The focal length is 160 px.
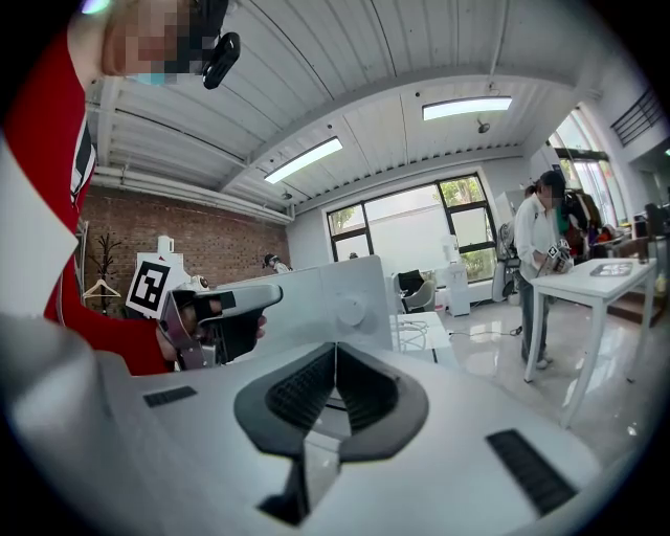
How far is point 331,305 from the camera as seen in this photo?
231mm

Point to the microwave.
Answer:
(340, 298)

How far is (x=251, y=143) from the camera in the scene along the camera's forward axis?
165.3cm

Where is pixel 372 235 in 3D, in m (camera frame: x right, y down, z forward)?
(0.771, -0.674, 3.318)

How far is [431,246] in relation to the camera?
2822mm

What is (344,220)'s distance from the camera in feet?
11.748

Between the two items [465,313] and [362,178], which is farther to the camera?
[362,178]

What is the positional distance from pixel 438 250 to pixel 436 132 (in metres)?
2.082

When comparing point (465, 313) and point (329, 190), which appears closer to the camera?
point (465, 313)

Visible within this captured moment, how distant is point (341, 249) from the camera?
3640 millimetres

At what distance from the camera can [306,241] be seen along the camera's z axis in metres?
3.801

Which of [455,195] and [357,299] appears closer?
[357,299]

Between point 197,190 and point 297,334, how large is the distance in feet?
9.039

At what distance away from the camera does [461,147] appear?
2.017 meters

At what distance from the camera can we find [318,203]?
3.473 metres

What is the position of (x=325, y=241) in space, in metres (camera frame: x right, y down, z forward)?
(-0.257, -0.574, 3.585)

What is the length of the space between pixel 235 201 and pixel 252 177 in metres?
0.516

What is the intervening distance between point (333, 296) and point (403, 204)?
3.404 meters
